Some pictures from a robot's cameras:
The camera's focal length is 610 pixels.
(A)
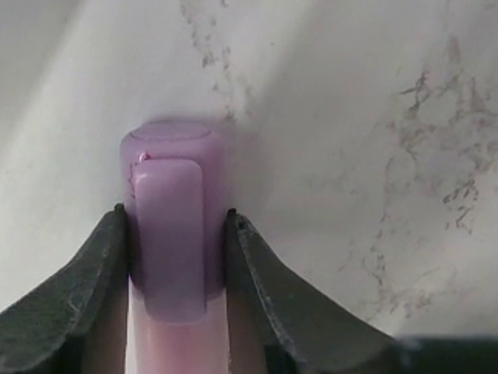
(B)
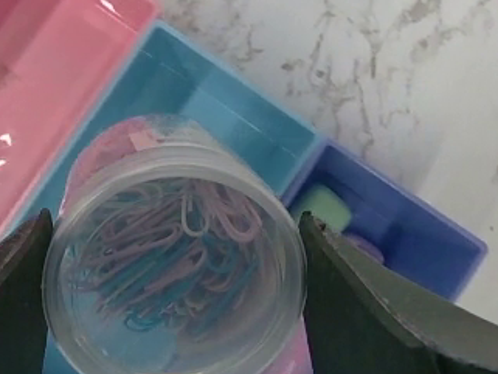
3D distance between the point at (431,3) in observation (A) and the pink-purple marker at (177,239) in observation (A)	8 cm
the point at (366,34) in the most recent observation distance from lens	30 cm
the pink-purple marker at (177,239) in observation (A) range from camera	14 cm
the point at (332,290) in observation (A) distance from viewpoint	16 cm
